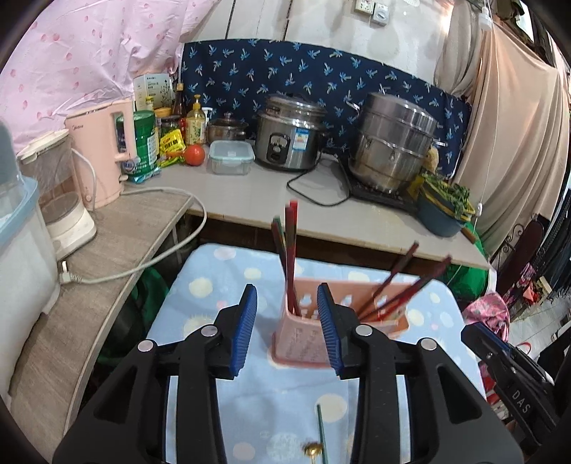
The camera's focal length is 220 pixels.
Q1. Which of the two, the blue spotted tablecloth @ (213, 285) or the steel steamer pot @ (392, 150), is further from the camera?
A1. steel steamer pot

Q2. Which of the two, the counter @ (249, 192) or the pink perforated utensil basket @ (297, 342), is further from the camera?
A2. counter

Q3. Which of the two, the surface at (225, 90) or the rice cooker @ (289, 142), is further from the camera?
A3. surface at (225, 90)

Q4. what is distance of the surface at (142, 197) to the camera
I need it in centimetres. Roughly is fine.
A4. 46

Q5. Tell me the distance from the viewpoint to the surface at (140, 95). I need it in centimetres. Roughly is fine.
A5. 61

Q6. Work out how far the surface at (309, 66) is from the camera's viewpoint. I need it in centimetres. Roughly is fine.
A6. 74

